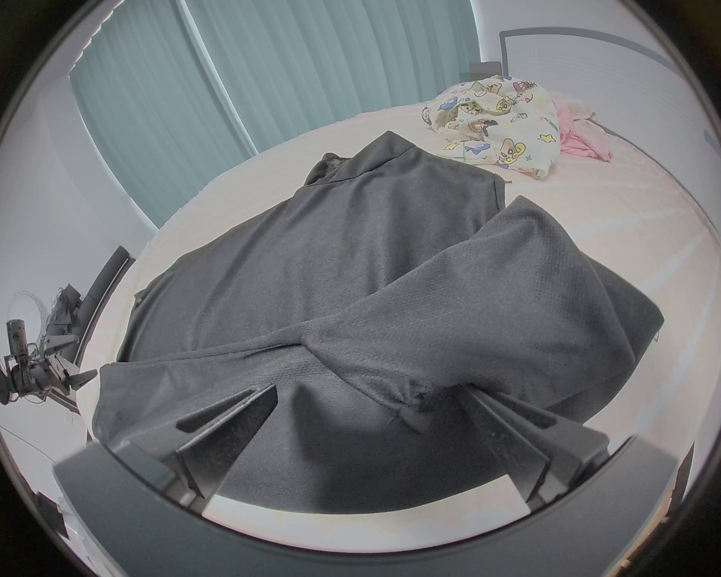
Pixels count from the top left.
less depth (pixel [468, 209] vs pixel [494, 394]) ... pixel [494, 394]
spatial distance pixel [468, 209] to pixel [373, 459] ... 0.187m
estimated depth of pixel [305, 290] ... 0.140m
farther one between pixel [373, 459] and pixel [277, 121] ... pixel [277, 121]
